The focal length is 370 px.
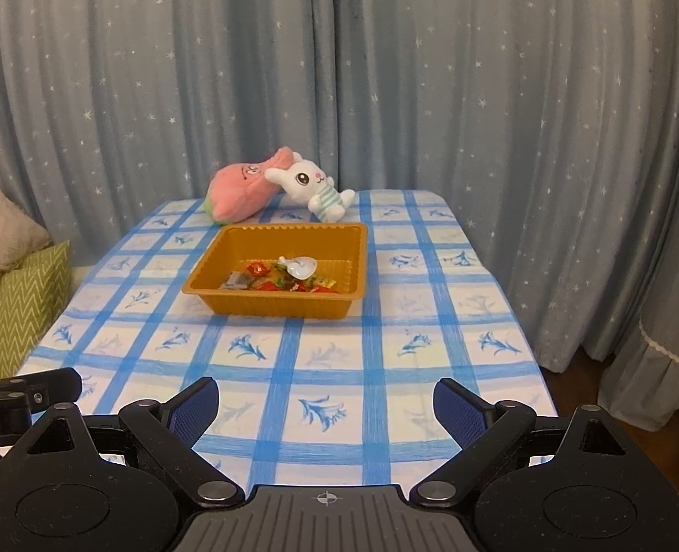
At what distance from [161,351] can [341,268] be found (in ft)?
1.101

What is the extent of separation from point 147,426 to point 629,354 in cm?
153.9

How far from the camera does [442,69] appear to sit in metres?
0.871

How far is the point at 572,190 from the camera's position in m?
1.030

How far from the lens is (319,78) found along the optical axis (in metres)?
0.871

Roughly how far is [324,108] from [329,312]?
618 millimetres

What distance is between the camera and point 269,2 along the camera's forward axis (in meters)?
0.753

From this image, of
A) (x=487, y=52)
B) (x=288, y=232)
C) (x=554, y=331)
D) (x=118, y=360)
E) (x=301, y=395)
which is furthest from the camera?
(x=554, y=331)

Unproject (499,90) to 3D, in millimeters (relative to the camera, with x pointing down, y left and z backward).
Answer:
(-500, -432, -857)

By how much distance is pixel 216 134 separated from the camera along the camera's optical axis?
970 millimetres

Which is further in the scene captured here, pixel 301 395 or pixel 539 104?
pixel 539 104

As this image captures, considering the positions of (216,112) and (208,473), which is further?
(216,112)

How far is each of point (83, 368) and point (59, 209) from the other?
964mm

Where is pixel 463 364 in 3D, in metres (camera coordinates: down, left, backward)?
(0.114, -0.163, -0.463)

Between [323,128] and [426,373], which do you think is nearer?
[426,373]

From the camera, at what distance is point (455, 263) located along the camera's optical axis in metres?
0.668

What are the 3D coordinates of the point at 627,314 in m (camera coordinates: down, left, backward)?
(0.139, -1.184, -1.198)

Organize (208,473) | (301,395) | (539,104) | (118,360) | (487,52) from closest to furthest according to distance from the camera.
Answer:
(208,473) → (301,395) → (118,360) → (487,52) → (539,104)

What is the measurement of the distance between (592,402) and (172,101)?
6.006ft

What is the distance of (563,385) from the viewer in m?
1.308

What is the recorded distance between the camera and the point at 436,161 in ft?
3.332

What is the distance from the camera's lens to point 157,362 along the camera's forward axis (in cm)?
47.9

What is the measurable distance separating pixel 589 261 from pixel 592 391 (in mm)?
590
